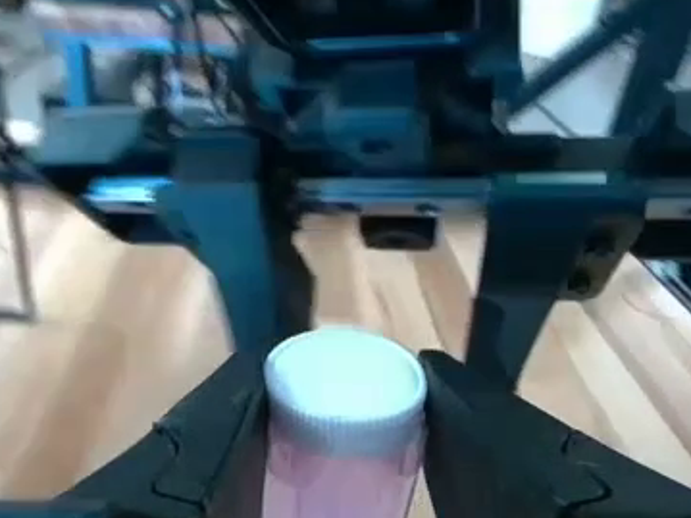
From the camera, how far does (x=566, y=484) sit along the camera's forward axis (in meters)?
0.064

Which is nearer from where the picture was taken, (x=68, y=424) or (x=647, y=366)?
(x=68, y=424)

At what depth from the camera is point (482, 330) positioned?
17.2 cm

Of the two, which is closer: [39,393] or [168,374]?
[39,393]

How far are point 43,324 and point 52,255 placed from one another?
97 mm

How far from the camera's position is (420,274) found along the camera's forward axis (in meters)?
0.537

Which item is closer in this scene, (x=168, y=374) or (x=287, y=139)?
(x=287, y=139)

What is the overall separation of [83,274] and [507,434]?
458 millimetres

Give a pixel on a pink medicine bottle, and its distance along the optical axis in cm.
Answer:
[337, 480], 9.6 cm

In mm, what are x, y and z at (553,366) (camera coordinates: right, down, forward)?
(144, 75, 445)

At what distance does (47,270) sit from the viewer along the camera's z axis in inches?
18.53

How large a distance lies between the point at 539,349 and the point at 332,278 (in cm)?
16.8

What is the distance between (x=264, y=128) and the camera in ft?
0.554

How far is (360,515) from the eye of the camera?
10.1 centimetres

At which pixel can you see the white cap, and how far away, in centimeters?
[345, 389], 9.7 centimeters

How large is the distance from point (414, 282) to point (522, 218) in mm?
367

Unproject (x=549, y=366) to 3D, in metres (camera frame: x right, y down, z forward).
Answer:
(0.141, 0.075, 0.444)

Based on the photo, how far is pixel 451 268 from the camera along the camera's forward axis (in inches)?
21.68

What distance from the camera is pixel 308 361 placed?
10.3 cm
